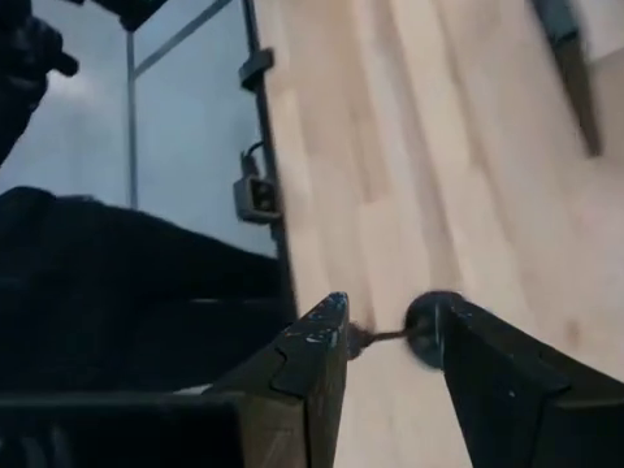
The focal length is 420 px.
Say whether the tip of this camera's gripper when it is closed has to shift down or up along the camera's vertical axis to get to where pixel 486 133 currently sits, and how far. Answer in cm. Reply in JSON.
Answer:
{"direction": "up", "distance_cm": 10.8}

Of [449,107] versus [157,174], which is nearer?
[449,107]

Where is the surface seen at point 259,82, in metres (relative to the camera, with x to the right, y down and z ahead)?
(-0.067, -0.197, 0.558)

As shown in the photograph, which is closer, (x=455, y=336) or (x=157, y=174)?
(x=455, y=336)

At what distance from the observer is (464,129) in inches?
14.71

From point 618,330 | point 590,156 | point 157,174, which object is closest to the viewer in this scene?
point 618,330

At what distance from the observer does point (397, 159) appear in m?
0.414

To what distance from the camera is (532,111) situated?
33.8cm

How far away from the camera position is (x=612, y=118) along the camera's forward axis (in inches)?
11.81

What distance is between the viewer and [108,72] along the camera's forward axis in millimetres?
2513

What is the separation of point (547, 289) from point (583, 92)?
0.155 meters

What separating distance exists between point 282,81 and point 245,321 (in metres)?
0.412

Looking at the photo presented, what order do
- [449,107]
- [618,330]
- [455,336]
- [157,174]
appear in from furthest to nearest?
[157,174]
[449,107]
[618,330]
[455,336]

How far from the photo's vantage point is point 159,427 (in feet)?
0.121

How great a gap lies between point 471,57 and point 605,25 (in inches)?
4.20

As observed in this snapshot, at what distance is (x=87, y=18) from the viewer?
2.762m

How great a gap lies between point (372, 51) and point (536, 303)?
1.000 feet

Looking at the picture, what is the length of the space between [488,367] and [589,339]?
28.5cm

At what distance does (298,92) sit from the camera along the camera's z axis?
511 millimetres

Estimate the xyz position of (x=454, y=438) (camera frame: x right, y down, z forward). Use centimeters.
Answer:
(12.1, 17.3, 34.5)

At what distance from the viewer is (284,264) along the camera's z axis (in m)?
0.488

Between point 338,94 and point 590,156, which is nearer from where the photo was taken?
point 590,156

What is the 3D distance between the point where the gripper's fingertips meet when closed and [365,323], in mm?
314

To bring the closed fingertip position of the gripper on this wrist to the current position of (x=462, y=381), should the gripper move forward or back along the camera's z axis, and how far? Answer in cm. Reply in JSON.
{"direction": "back", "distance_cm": 2.3}

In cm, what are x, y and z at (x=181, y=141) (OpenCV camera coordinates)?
(-59.6, -42.9, 200.5)

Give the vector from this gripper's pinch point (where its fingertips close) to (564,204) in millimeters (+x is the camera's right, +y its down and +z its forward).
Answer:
(178, -42, 206)

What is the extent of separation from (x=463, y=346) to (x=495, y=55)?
36.0 centimetres
